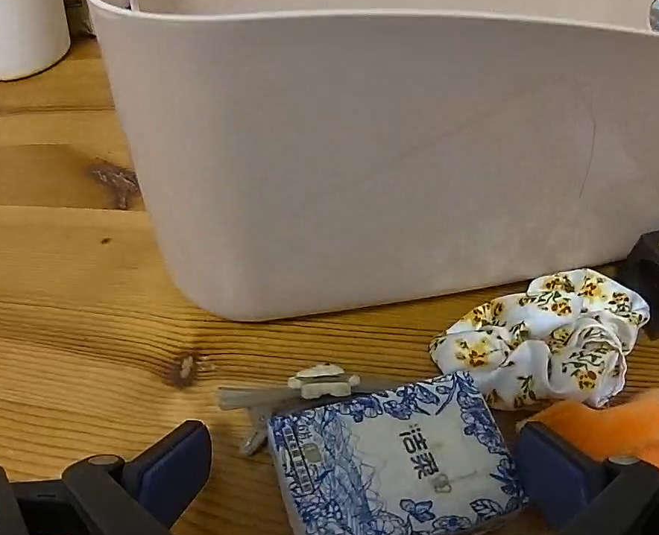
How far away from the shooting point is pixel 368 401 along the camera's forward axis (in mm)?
155

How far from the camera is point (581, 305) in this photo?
0.182 metres

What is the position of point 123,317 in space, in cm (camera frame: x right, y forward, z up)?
(-7.7, 19.8, -1.8)

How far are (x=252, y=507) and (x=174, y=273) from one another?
8.1 centimetres

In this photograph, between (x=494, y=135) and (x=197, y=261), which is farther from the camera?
(x=197, y=261)

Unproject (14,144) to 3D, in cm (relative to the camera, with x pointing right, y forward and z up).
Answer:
(-17.6, 26.9, 7.0)

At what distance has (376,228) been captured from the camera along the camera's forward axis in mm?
162

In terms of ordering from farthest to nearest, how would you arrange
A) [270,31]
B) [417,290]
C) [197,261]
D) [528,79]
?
[417,290], [197,261], [528,79], [270,31]

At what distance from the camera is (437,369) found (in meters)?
0.189

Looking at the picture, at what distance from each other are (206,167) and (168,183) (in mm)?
16

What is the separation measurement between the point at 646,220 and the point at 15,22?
0.367 m

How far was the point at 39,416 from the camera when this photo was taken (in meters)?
0.168

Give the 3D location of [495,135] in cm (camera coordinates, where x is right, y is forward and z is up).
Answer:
(4.3, 14.0, 3.5)

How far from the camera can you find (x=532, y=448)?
0.407 feet

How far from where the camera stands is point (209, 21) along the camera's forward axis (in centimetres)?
10.0

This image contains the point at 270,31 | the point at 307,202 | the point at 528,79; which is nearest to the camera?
the point at 270,31

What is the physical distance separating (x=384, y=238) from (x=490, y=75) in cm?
6.2

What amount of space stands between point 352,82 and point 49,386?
145mm

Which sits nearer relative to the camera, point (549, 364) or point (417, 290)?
point (549, 364)

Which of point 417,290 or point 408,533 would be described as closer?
point 408,533

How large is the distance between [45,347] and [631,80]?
21.2cm

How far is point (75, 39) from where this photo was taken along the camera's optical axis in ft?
1.165

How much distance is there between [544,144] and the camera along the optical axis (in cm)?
14.6
